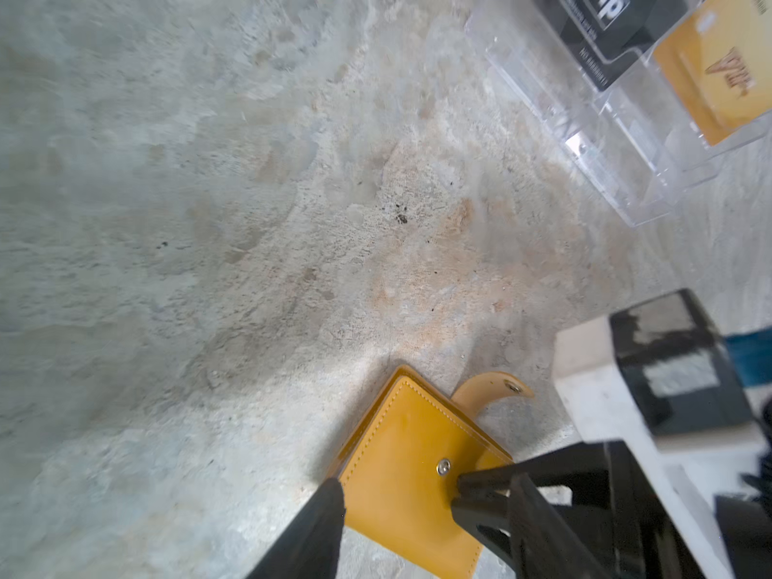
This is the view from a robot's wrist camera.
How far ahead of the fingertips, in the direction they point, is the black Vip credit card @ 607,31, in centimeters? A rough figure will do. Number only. 17
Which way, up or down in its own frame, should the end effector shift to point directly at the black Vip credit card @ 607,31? up
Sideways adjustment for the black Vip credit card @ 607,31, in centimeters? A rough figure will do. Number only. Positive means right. 10
